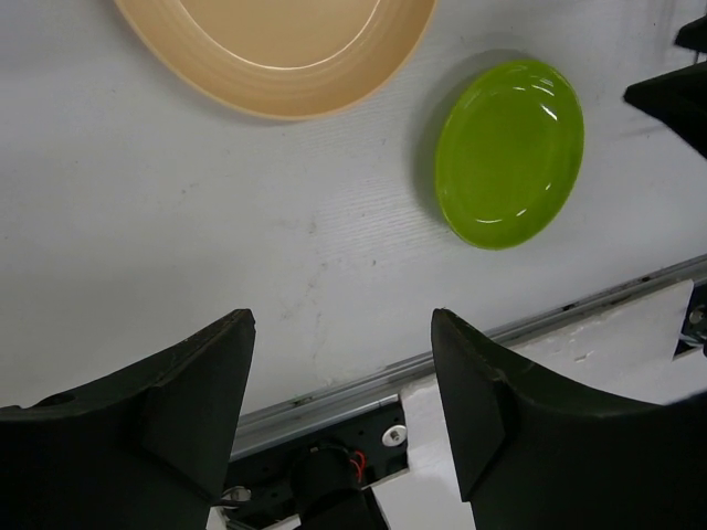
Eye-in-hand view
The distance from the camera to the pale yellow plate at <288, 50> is 27.1 centimeters.
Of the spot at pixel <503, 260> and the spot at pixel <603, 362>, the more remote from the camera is the spot at pixel <603, 362>.
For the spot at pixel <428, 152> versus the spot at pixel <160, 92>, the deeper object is the spot at pixel <428, 152>.
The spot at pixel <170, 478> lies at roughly 8.5 centimeters from the camera.
